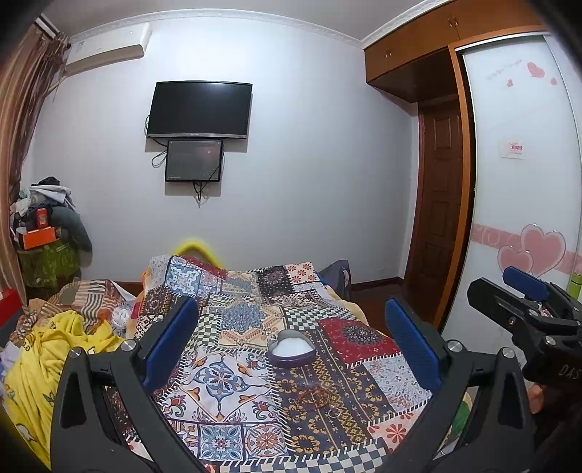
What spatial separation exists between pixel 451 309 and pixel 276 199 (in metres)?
1.434

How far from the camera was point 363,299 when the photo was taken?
193.5 cm

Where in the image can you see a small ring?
(335,412)

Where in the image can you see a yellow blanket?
(47, 360)

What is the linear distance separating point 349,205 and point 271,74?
127.4cm

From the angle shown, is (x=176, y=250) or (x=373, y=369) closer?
(x=373, y=369)

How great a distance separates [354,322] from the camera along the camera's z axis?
0.595 metres

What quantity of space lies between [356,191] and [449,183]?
891 millimetres

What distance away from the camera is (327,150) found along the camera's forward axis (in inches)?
66.74

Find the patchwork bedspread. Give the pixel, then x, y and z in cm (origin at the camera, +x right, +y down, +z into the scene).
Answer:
(233, 328), at (-14.4, 23.0, 50.4)

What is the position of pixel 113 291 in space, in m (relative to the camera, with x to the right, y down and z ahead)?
(-0.862, 0.276, 0.799)

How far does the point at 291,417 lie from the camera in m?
0.269

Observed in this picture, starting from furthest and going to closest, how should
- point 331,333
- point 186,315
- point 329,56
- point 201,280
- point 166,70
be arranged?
point 329,56
point 166,70
point 201,280
point 331,333
point 186,315

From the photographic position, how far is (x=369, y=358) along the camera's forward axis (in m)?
0.408

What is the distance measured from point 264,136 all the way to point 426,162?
1.572m

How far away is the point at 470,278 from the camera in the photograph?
953 mm

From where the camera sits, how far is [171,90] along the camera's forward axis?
1149mm

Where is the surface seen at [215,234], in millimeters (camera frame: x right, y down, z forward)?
(-553, 0, 1552)

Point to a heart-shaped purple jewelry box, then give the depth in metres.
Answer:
(291, 348), 0.443 metres

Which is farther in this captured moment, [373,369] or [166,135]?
[166,135]

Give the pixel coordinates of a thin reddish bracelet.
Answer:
[315,395]

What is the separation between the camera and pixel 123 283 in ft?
2.830
